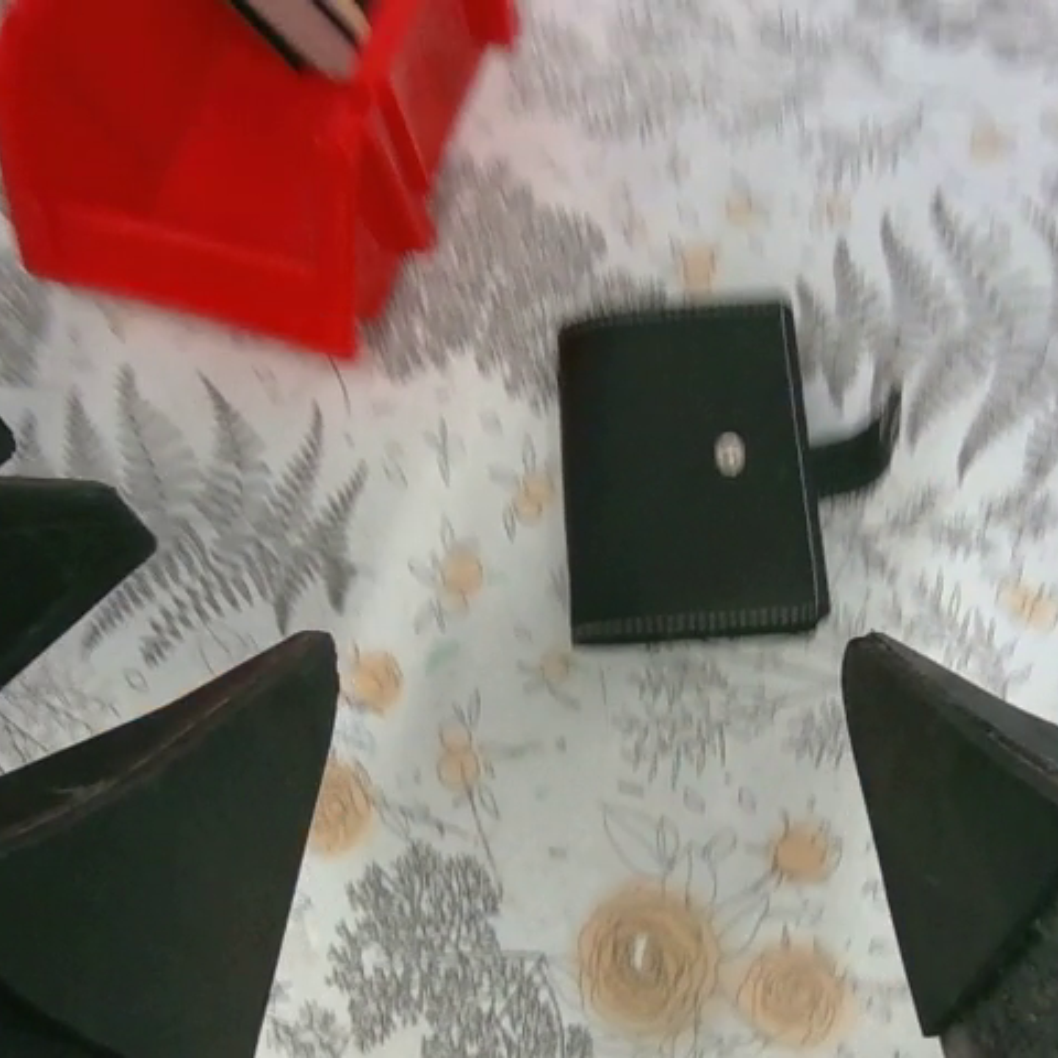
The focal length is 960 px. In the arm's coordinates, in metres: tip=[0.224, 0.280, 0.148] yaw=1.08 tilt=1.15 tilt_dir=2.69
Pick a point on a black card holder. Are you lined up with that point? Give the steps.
Black card holder: at (697, 474)
Spot straight below the gripper: (635, 728)
Gap right in the image ≈ 0.020 m
Gap up in the image ≈ 0.072 m
Image right, in the arm's axes = (cos(yaw), sin(yaw)) = (cos(1.08), sin(1.08)) = (0.471, 0.882)
Image up, in the arm's axes = (-sin(yaw), cos(yaw)) = (-0.882, 0.471)
Move = gap right × image right + gap up × image up = 0.020 × (0.471, 0.882) + 0.072 × (-0.882, 0.471) = (-0.054, 0.052) m
New position = tip + move = (0.224, 0.280) + (-0.054, 0.052) = (0.170, 0.332) m
Length of the move = √((-0.054)² + 0.052²) = 0.075 m
Lined up (within 0.02 m)? 0.075 ≥ 0.02, so no
